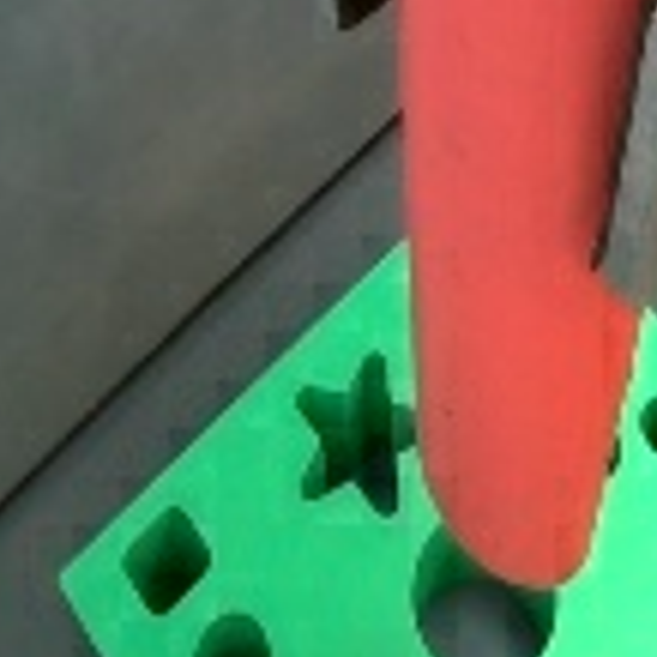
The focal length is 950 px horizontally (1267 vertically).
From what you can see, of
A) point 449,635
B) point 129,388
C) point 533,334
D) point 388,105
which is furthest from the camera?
point 388,105

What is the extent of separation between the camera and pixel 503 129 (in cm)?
14.1

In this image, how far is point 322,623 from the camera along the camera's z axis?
1.132ft

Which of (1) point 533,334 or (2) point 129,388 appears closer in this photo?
(1) point 533,334

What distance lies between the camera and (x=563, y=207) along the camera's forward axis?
148 mm

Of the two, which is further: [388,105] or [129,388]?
[388,105]

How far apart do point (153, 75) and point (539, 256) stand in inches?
12.88

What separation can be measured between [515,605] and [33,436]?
21.8 centimetres

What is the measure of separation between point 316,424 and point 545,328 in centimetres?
23.9

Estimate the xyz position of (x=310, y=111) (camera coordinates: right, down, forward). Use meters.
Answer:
(-0.008, -0.085, 0.496)

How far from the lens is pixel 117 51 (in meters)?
0.44

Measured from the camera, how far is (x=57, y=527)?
429 mm

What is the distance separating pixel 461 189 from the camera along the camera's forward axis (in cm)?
15.5

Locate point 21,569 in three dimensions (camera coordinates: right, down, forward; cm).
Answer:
(-12.9, 7.7, 42.2)

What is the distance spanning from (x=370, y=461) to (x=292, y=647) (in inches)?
3.56

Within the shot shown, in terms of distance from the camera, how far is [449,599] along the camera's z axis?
39.5 centimetres

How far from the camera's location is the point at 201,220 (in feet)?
1.53

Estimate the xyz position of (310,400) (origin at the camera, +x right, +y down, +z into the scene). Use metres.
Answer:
(-0.006, 0.022, 0.394)

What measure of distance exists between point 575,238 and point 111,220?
1.070ft

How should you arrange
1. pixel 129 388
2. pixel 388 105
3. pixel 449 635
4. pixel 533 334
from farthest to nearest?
pixel 388 105 → pixel 129 388 → pixel 449 635 → pixel 533 334

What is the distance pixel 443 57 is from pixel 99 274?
1.071ft

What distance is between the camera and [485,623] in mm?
389
